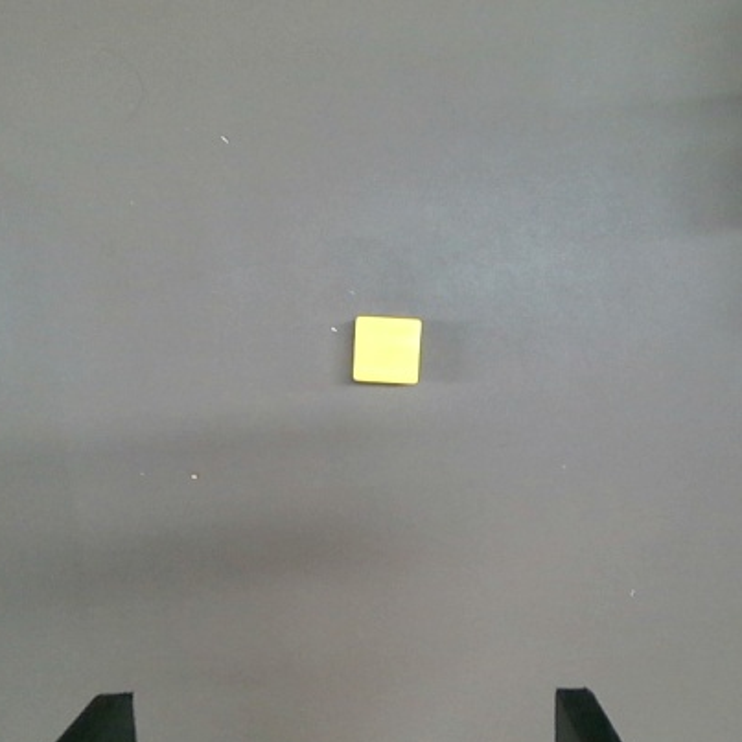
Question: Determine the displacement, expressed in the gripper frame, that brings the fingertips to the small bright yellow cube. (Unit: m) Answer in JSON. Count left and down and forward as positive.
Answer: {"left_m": -0.009, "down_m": -0.081, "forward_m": 0.391}

